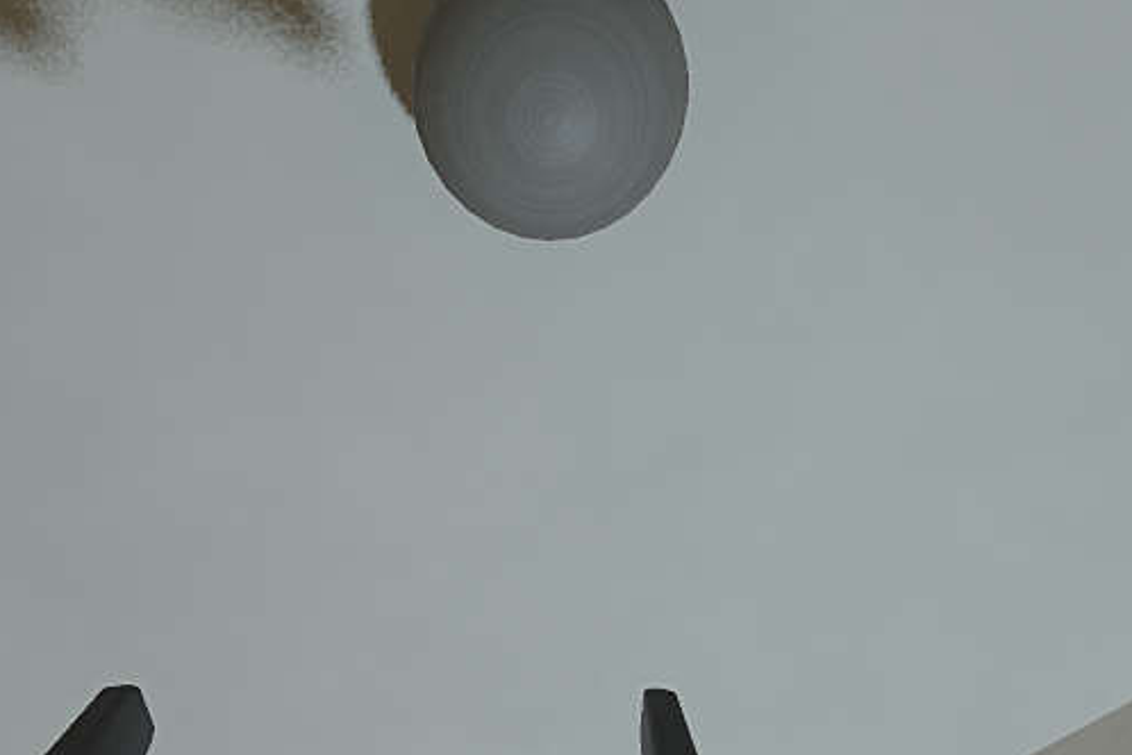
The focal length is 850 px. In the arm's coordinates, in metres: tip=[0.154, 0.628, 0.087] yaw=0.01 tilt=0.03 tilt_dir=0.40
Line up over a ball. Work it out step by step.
Ball: at (548, 92)
Going straight down, the gripper lands at: (475, 260)
Gap right in the picture ≈ 0.021 m
Gap up in the picture ≈ 0.057 m
Picture right, in the arm's axes = (cos(yaw), sin(yaw)) = (cos(0.01), sin(0.01)) = (1.000, 0.010)
Picture up, in the arm's axes = (-sin(yaw), cos(yaw)) = (-0.010, 1.000)
Move = gap right × picture right + gap up × picture up = 0.021 × (1.000, 0.010) + 0.057 × (-0.010, 1.000) = (0.020, 0.057) m
Goal = tip + move = (0.154, 0.628) + (0.020, 0.057) = (0.174, 0.685) m
Distance to move = √(0.020² + 0.057²) = 0.060 m
Lined up already (within 0.02 m)? 0.060 ≥ 0.02, so no
